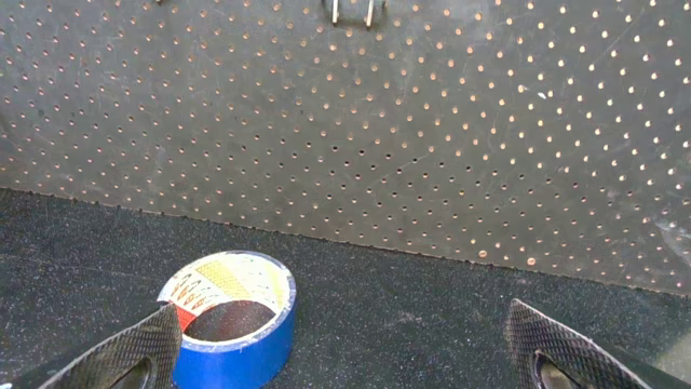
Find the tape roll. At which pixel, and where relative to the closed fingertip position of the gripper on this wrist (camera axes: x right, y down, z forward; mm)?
(230,313), offset (-92, 63, 186)

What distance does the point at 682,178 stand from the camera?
31.8cm

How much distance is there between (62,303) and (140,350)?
27.0 cm

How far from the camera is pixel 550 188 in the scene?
33.5 cm

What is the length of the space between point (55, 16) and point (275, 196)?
0.830 feet

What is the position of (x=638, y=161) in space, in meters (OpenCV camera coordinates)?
(0.266, -0.033, 0.316)

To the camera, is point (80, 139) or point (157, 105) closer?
point (157, 105)

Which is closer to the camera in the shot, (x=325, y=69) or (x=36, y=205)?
(x=325, y=69)

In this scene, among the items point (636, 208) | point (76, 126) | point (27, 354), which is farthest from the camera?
point (76, 126)

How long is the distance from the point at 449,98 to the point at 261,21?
0.175 meters

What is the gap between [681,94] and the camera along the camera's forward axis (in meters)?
0.290

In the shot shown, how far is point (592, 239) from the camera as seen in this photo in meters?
0.352

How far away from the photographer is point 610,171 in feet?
1.057

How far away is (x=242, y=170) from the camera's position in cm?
36.1

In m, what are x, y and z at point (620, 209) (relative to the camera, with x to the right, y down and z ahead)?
(0.265, 0.011, 0.336)

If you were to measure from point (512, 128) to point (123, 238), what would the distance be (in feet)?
1.265

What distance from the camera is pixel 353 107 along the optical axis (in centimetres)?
32.2

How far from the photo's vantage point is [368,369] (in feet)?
0.846
